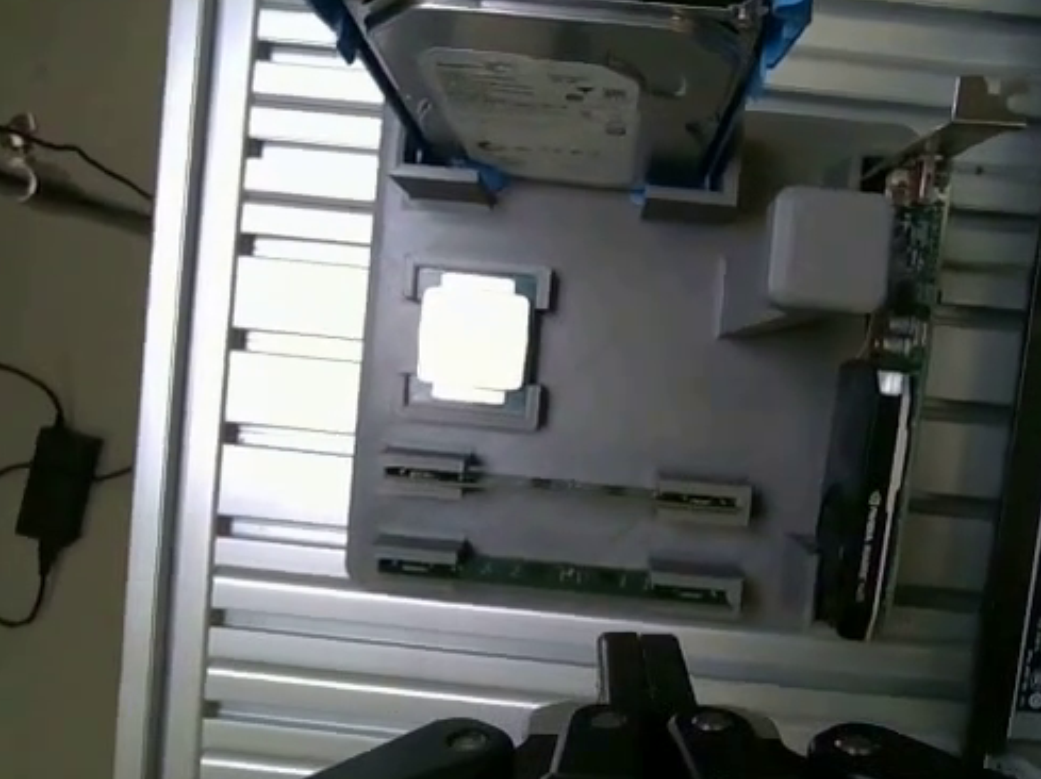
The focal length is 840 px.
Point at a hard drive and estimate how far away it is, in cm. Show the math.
Pixel: (535, 54)
Endpoints: (331, 25), (768, 67)
Size in the image = √((768 - 331)² + (67 - 25)²) = 439 px
True size ≈ 10.9 cm
Depth = focal length · true size / size in the image = 840 · 10.9 / 439 = 20.9 cm
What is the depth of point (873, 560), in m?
0.266
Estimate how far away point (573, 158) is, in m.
0.297
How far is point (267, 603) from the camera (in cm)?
36.0
